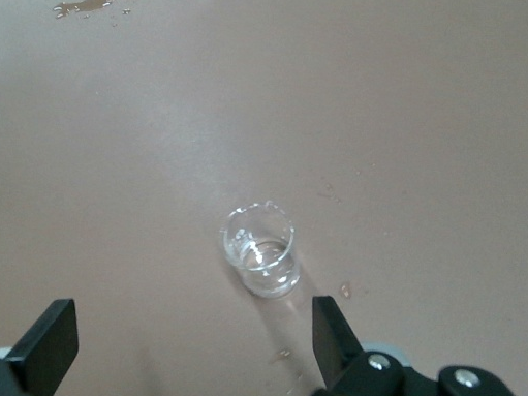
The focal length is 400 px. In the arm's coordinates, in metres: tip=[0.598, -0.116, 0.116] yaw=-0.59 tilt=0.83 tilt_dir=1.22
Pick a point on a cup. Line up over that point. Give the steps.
Cup: pixel (257, 233)
Going straight down, the gripper lands at: (254, 368)
Gap right in the picture ≈ 0.008 m
Gap up in the picture ≈ 0.098 m
Picture right, in the arm's axes = (cos(yaw), sin(yaw)) = (cos(-0.59), sin(-0.59)) = (0.831, -0.556)
Picture up, in the arm's axes = (-sin(yaw), cos(yaw)) = (0.556, 0.831)
Move = gap right · picture right + gap up · picture up = 0.008 · (0.831, -0.556) + 0.098 · (0.556, 0.831) = (0.061, 0.077) m
New position = tip + move = (0.598, -0.116) + (0.061, 0.077) = (0.659, -0.039) m
Distance to move = √(0.061² + 0.077²) = 0.098 m
Already lined up (within 0.02 m)? 0.098 ≥ 0.02, so no
